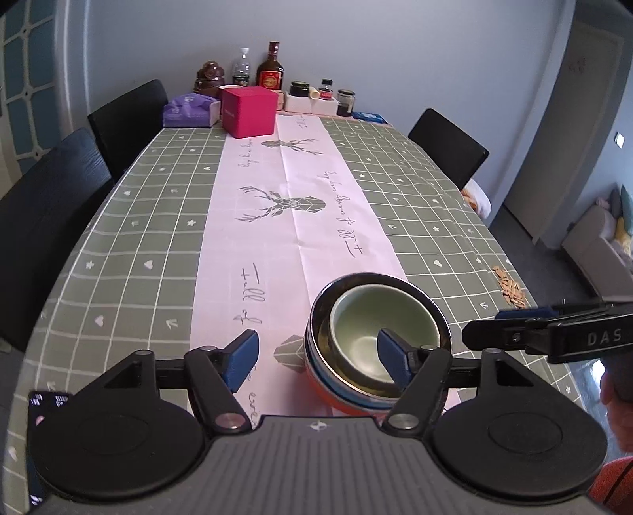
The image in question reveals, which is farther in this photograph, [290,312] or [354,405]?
[290,312]

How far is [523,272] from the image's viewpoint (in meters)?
1.762

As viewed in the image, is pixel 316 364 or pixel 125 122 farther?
pixel 125 122

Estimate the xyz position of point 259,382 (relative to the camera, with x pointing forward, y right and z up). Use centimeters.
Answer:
(27.6, -5.8, -11.8)

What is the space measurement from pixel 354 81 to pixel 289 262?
2.981 feet

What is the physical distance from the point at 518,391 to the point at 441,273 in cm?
41.2

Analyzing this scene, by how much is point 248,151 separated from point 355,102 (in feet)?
2.009

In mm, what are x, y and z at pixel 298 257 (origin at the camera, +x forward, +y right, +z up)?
(415, -27, 10)

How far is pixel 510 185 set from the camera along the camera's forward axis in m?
1.387

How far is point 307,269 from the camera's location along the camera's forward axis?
40.1 centimetres

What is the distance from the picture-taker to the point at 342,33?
823 millimetres

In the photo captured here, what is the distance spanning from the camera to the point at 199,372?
0.267 feet

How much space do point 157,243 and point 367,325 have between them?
0.317 m

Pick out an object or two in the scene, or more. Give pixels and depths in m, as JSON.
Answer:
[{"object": "green checked tablecloth", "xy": [131, 253], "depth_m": 0.361}, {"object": "purple tissue pack", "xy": [188, 111], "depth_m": 0.686}, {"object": "steel bowl", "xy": [316, 337], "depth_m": 0.220}, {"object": "pink box", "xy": [249, 112], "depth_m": 0.662}, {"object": "pale green bowl", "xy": [359, 323], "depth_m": 0.263}]

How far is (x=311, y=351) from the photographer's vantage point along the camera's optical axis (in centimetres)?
22.0

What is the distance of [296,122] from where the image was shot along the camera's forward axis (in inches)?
33.57

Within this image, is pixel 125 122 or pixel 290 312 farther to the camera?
pixel 125 122

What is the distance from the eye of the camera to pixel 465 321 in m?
0.380
